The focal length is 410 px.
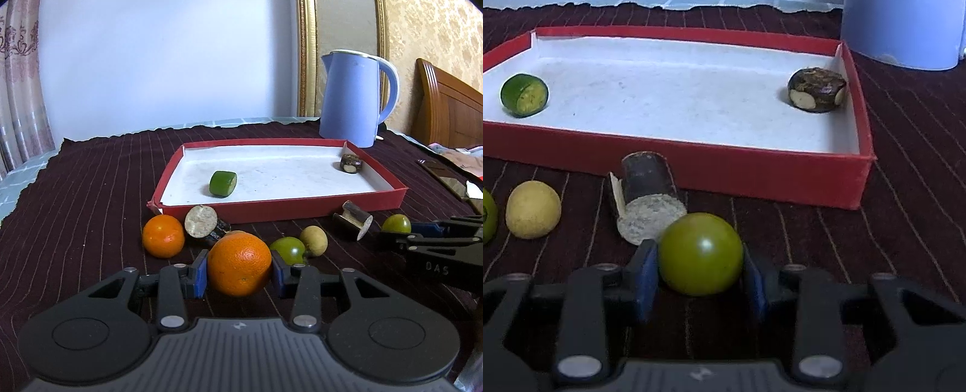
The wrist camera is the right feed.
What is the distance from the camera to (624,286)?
9.7 centimetres

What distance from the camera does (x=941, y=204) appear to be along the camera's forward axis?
0.701 feet

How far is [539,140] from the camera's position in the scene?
0.221 m

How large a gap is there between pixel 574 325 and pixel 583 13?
24.03 inches

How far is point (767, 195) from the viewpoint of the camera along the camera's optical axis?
216mm

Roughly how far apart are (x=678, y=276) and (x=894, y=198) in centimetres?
14.2

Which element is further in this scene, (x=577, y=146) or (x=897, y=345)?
(x=577, y=146)

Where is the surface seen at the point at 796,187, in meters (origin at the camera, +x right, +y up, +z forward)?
(0.037, 0.004, 0.209)

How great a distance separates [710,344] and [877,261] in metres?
0.088

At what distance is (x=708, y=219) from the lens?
5.44 inches

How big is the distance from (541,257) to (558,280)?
18mm

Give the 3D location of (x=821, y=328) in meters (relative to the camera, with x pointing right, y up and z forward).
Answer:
(0.018, -0.025, 0.071)

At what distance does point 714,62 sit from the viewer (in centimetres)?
36.6

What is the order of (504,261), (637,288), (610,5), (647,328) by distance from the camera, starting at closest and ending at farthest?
1. (637,288)
2. (647,328)
3. (504,261)
4. (610,5)

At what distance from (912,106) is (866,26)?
0.146m

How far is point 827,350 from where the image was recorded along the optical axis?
0.213ft

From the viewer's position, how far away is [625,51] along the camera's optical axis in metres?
0.376

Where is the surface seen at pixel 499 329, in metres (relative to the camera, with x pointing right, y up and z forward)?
(-0.040, -0.025, 0.063)

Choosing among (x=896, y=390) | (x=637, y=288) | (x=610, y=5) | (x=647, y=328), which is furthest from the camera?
(x=610, y=5)

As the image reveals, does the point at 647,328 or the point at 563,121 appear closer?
the point at 647,328

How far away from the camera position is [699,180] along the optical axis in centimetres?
21.7

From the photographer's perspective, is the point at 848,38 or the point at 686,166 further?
the point at 848,38

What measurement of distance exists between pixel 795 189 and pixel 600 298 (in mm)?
146
